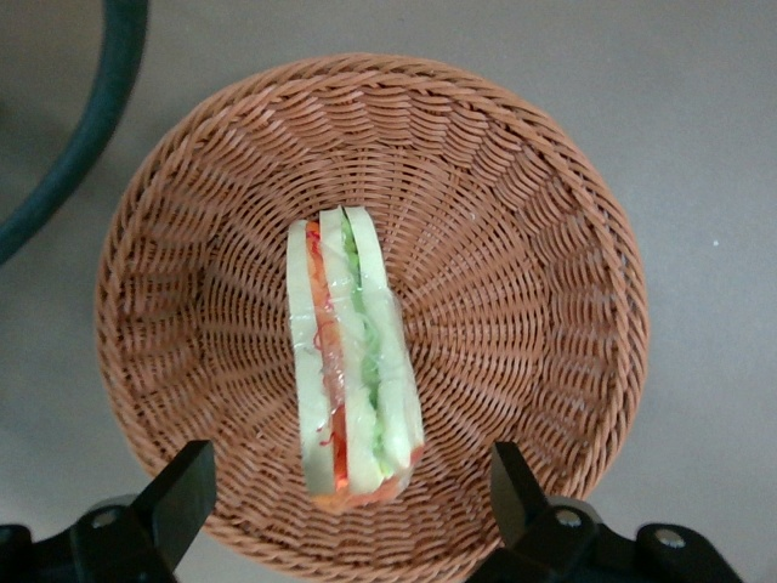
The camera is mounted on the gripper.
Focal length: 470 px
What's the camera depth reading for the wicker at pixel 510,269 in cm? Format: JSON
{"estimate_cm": 27.9}

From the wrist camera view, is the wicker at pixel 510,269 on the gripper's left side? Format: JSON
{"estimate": false}

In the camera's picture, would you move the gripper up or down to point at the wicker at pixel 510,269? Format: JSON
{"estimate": "up"}

